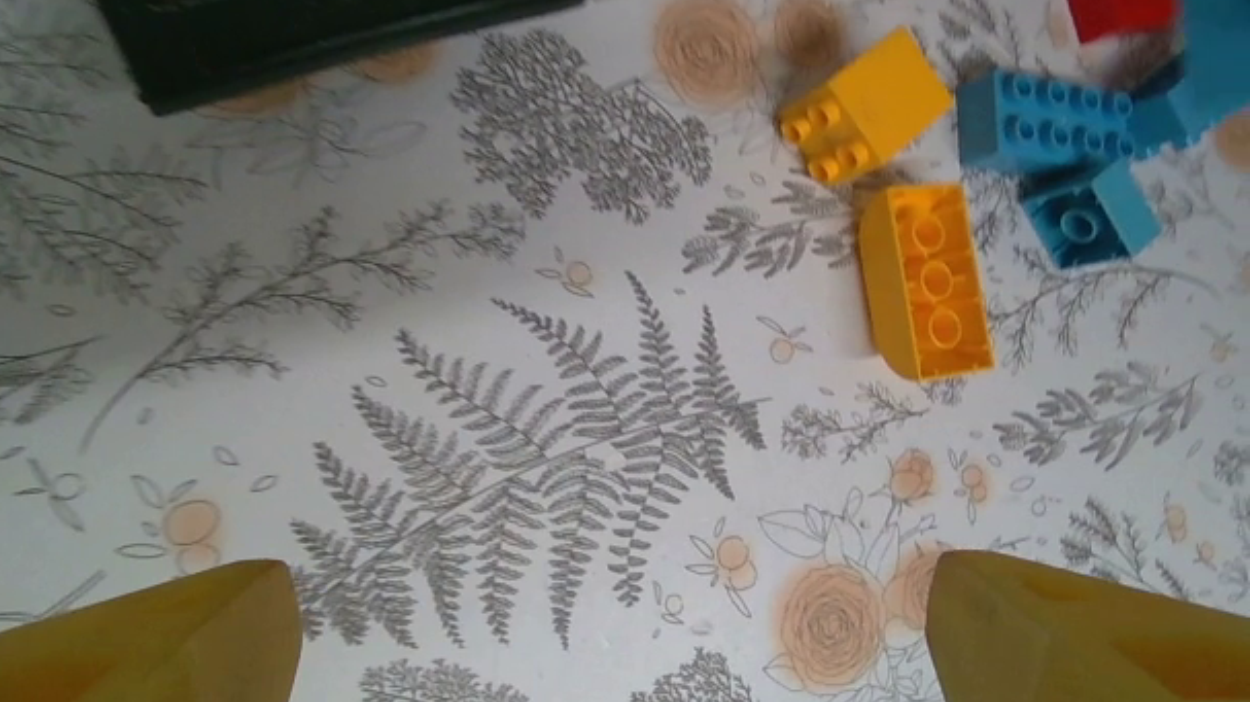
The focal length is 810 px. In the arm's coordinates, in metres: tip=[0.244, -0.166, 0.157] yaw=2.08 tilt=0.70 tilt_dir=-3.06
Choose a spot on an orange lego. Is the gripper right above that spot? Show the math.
Orange lego: at (917, 250)
Spot straight below the gripper: (442, 505)
Offset right in the picture ~ 0.151 m
Offset up in the picture ~ 0.078 m
Picture right, in the arm's axes = (cos(yaw), sin(yaw)) = (cos(2.08), sin(2.08)) = (-0.487, 0.873)
Picture up, in the arm's axes = (-sin(yaw), cos(yaw)) = (-0.873, -0.487)
Move = offset right * picture right + offset up * picture up = 0.151 * (-0.487, 0.873) + 0.078 * (-0.873, -0.487) = (-0.142, 0.094) m
Goal = tip + move = (0.244, -0.166) + (-0.142, 0.094) = (0.102, -0.072) m
Length of the move = sqrt((-0.142)**2 + 0.094**2) = 0.170 m
Lined up (within 0.02 m)? 0.170 >= 0.02, so no
